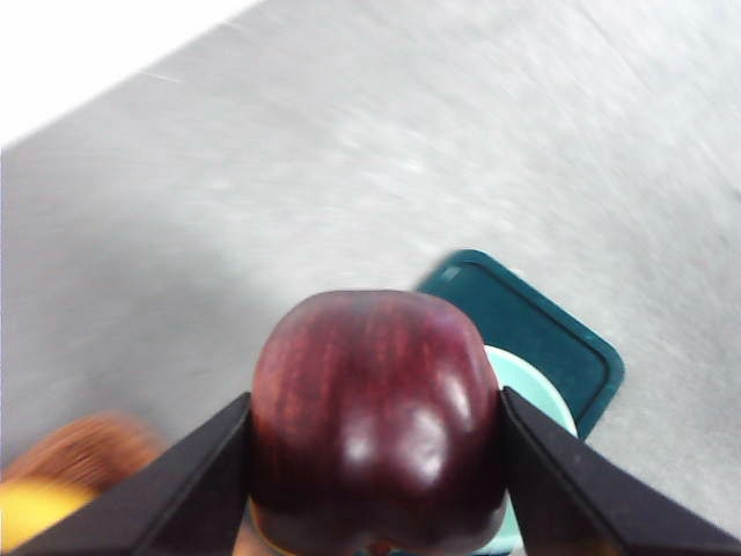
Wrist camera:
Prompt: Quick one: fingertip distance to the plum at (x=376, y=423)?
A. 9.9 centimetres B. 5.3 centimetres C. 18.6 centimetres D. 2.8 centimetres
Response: D

